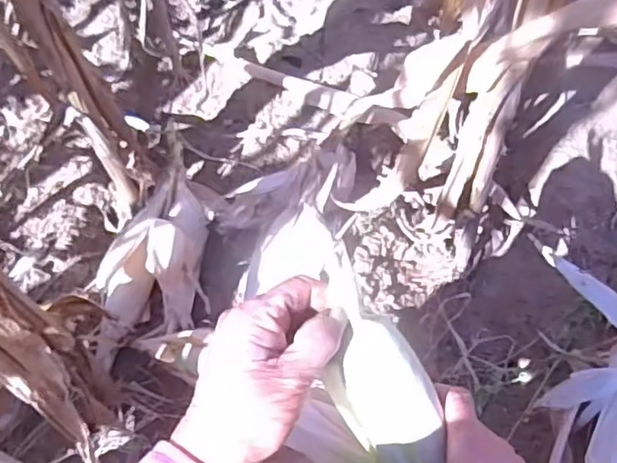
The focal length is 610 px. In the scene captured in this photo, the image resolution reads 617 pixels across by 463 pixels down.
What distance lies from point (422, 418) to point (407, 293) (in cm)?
59.5

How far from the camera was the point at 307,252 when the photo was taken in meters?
0.847

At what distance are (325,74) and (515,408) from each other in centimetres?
66.6

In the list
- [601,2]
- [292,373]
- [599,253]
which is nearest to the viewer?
[292,373]

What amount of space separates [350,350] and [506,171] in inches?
30.17

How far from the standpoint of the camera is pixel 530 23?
1.835 feet

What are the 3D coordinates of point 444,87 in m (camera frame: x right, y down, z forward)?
(0.138, -0.142, 0.622)

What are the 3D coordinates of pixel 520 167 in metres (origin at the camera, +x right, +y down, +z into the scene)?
(0.356, -0.105, 1.016)

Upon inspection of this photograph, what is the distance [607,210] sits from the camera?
0.936 metres

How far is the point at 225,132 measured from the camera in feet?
3.666

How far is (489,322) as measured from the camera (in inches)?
36.79

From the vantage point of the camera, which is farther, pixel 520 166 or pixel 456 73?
pixel 520 166

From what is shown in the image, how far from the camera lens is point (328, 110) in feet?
3.512

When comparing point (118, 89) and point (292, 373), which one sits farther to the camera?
point (118, 89)

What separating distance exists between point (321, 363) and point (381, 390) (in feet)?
0.179

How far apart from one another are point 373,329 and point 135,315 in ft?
2.214

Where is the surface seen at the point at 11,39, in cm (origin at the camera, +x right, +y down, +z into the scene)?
(-33.3, -21.3, 75.3)

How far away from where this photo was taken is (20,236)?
0.990m

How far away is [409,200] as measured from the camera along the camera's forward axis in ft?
3.285

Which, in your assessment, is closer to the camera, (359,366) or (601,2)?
(359,366)

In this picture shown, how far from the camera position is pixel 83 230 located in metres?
1.006

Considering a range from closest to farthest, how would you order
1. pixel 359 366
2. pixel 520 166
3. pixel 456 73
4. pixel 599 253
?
1. pixel 359 366
2. pixel 456 73
3. pixel 599 253
4. pixel 520 166

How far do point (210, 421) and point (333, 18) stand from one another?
1019mm
